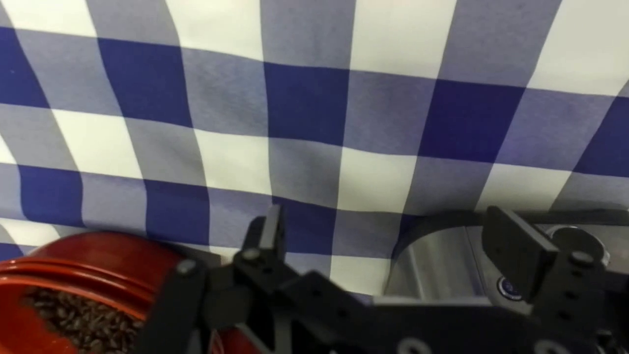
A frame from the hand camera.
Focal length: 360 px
Input: From the camera, how far is the point at (x=36, y=38) in cm?
Output: 17.7
Input: hey which is further back, the point at (x=350, y=53) or the point at (x=603, y=202)
Output: point at (x=603, y=202)
Input: How much more depth does the point at (x=203, y=111) have than the point at (x=343, y=328) in cm?
Output: 11.3
Input: Ranking the point at (x=443, y=132) and the point at (x=502, y=221) by distance from the camera, which comes out farther?
Output: point at (x=443, y=132)
Input: Can you measure the point at (x=203, y=111) to the point at (x=603, y=202) in cm?
Output: 22.2
